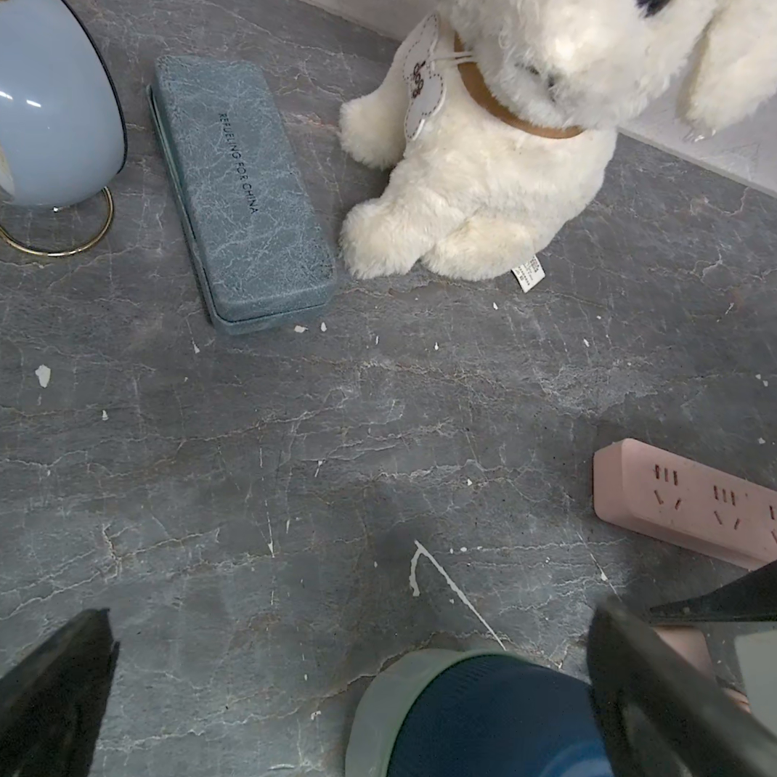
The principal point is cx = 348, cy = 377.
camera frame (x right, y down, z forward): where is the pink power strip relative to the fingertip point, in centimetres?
[17.7, 1.9, 18.4]

